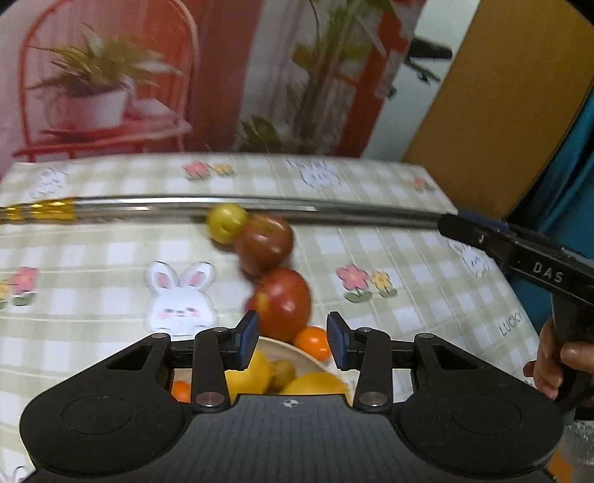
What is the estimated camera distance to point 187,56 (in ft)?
1.408

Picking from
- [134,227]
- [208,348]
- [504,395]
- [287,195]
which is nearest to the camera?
[504,395]

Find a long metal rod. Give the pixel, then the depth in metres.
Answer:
(333,210), 0.378 metres

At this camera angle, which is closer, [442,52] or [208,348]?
[208,348]

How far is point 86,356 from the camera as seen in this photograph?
0.645 ft

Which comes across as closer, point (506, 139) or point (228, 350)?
point (228, 350)

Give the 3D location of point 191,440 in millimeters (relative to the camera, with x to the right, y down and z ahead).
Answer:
(-20, 38, 43)

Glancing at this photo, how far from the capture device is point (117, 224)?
299 mm

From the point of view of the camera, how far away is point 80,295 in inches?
9.07

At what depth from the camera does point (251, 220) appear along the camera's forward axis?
0.285 metres

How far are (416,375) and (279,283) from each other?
0.554ft

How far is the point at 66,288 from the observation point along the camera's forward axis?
22.9cm

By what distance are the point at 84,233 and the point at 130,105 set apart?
0.353 metres

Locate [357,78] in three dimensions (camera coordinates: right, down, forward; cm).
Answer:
(16.6, -43.1, 58.4)

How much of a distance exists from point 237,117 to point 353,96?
29.9cm

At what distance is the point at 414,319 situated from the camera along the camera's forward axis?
32.1 cm

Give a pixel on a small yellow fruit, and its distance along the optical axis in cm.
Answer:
(226, 223), 29.8 cm

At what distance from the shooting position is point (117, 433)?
0.132 ft

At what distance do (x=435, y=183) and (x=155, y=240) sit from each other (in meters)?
0.601
